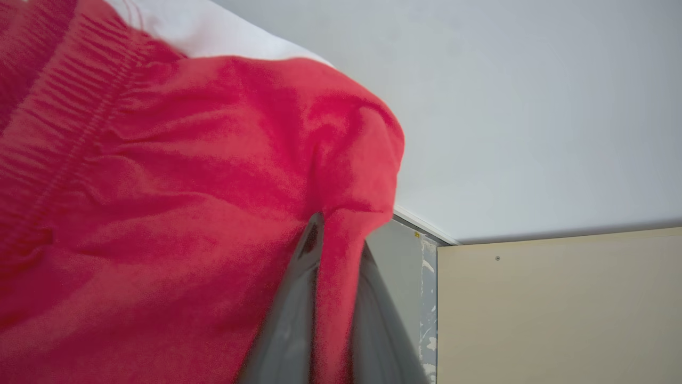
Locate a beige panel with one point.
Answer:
[559, 310]

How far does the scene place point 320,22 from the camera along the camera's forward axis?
297mm

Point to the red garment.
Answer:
(176, 186)
